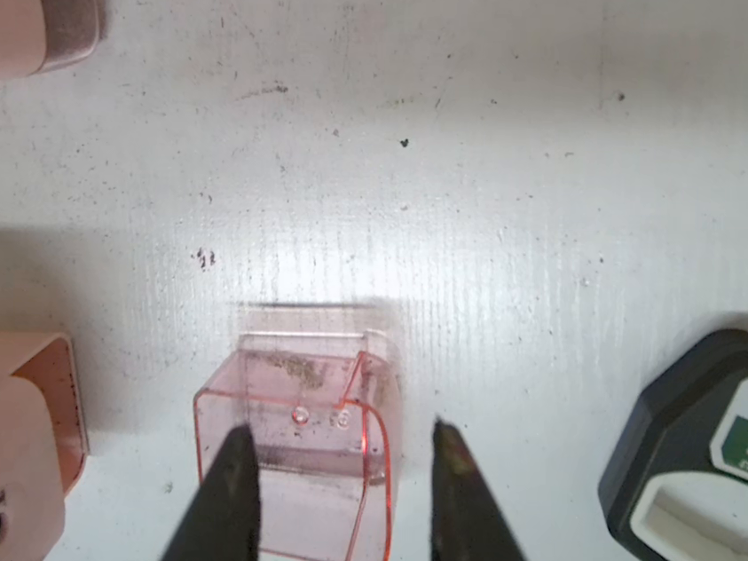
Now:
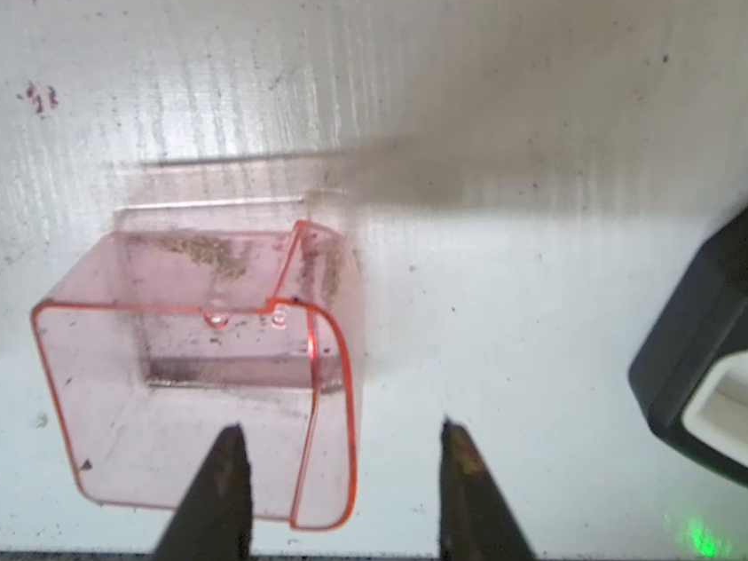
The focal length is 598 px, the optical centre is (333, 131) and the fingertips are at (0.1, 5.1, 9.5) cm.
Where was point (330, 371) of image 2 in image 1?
[376, 466]
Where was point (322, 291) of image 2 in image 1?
[374, 401]
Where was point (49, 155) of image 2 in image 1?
[203, 295]
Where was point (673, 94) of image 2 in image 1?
[608, 283]
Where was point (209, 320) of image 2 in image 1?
[295, 418]
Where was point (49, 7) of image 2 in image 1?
[218, 204]
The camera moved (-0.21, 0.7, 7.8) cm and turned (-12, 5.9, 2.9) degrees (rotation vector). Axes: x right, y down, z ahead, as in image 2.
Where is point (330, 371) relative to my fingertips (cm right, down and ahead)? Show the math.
Match in image 1: (376, 466)
Lens distortion: small, but non-square pixels can throw off triangulation
Depth: about 14.8 cm
Right of the camera: about -0.1 cm
Down from the camera: about 5.5 cm
From the fingertips = (right, down, depth) - fingertips = (-0.1, 5.5, 14.8) - (0.1, 5.1, 9.5) = (-0.2, 0.4, 5.3) cm
Would closing now pinch that exact spot? no
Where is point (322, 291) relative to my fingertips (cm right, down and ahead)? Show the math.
Match in image 1: (374, 401)
Lens distortion: small, but non-square pixels can throw off triangulation
Depth: about 13.1 cm
Right of the camera: about -0.2 cm
Down from the camera: about 3.3 cm
From the fingertips = (right, down, depth) - fingertips = (-0.2, 3.3, 13.1) - (0.1, 5.1, 9.5) = (-0.3, -1.8, 3.6) cm
Would closing now pinch that exact spot? no
